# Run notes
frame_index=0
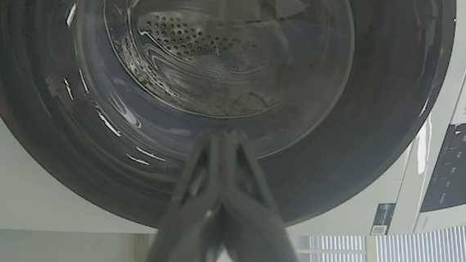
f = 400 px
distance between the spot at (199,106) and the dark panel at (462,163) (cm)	36
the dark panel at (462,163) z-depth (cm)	54
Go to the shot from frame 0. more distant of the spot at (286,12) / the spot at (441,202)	spot at (441,202)
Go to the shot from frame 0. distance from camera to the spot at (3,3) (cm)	39
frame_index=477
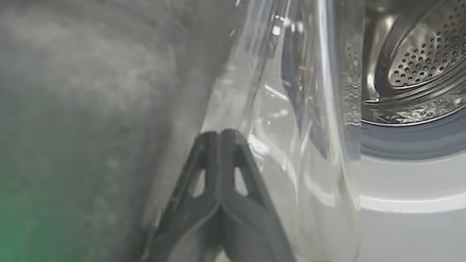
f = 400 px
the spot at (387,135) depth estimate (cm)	57
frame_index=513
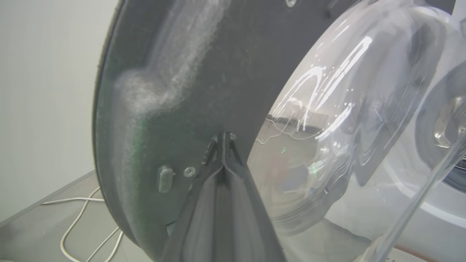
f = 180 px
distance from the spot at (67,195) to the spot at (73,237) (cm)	21
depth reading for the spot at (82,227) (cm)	58
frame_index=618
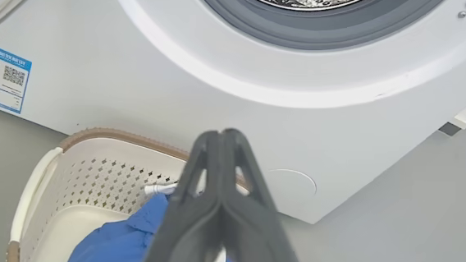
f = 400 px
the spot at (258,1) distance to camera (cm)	48
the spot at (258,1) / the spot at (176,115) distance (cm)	19
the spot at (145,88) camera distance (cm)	53
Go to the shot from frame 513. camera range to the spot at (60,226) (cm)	57
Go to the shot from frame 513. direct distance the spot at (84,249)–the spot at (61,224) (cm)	16
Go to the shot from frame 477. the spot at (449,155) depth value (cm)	55
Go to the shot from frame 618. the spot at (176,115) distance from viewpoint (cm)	56
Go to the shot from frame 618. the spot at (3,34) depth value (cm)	49
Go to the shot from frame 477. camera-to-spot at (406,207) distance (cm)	58
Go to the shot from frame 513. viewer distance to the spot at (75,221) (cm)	59
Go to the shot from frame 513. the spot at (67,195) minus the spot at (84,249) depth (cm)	17
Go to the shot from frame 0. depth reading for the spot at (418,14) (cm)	38
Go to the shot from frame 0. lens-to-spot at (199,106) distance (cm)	54
